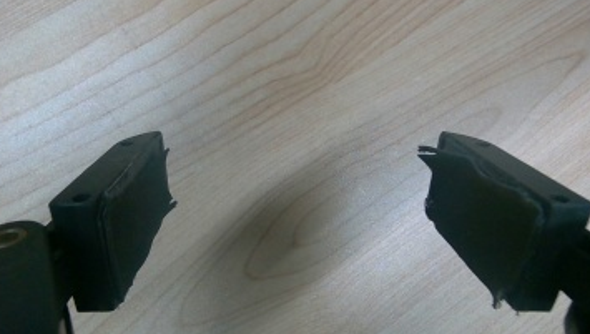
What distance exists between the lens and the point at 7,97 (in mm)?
132

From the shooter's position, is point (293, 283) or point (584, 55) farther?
point (584, 55)

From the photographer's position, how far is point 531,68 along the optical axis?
16.2 centimetres

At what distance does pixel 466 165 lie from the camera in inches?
3.52

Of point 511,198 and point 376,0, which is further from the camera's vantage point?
point 376,0

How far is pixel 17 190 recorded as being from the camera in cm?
12.9

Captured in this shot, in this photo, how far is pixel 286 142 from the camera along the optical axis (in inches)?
5.67

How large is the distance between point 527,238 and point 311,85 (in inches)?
3.82

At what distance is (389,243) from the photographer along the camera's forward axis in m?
0.144

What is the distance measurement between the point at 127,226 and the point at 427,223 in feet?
0.375

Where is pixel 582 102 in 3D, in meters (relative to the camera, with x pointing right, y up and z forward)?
(0.125, 0.028, 0.163)

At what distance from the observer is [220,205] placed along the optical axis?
0.452 feet

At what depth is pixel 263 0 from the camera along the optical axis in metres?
0.150

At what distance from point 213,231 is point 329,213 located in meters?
0.046

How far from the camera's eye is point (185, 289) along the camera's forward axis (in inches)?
5.23

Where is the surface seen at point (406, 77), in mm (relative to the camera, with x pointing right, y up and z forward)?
(46, 38, 154)

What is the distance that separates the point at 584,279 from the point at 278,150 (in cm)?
9.9

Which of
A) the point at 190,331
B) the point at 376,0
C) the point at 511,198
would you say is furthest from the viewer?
the point at 376,0

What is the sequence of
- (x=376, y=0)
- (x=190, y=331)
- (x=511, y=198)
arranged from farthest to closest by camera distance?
(x=376, y=0) → (x=190, y=331) → (x=511, y=198)

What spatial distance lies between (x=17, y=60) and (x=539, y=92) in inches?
8.51

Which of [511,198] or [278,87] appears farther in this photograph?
[278,87]

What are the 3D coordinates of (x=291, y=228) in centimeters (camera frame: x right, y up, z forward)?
(-0.1, -2.4, 14.0)

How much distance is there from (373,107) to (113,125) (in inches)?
4.08
